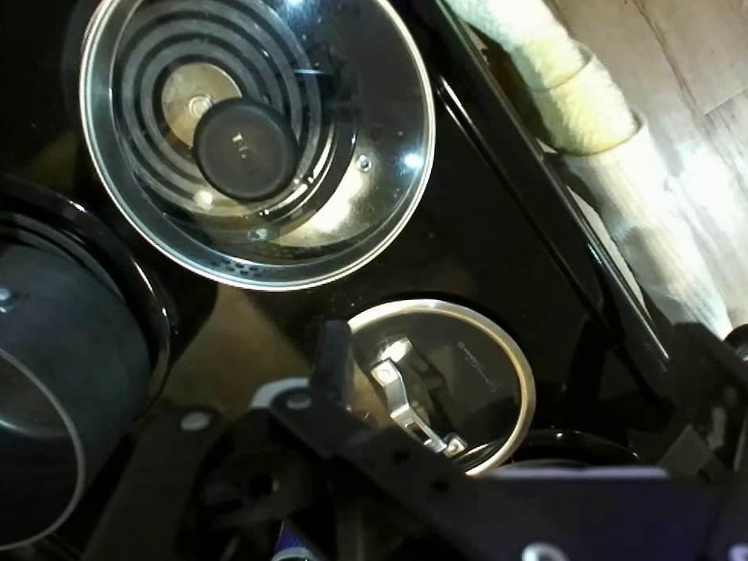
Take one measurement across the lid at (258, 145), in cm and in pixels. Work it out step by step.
True size ≈ 20.4 cm
Endpoints: (89, 145), (433, 145)
Apparent size = 433 - 89 = 344 px
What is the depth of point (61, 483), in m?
0.43
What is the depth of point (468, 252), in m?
0.41
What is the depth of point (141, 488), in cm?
9.1
